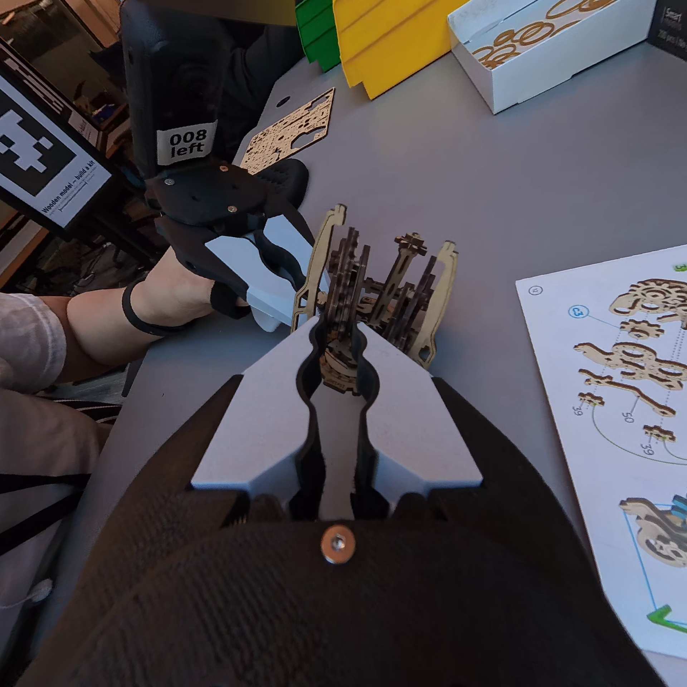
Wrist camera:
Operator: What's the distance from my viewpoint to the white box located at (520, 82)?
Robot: approximately 23.4 centimetres
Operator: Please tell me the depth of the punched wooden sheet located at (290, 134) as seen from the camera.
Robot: approximately 47.0 centimetres
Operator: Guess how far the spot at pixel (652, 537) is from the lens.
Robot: approximately 9.7 centimetres
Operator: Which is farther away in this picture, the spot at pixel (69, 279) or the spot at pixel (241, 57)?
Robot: the spot at pixel (69, 279)
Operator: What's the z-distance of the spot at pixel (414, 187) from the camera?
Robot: approximately 25.8 centimetres
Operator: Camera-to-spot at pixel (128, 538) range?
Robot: approximately 5.4 centimetres
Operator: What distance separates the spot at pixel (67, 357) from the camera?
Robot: approximately 32.6 centimetres
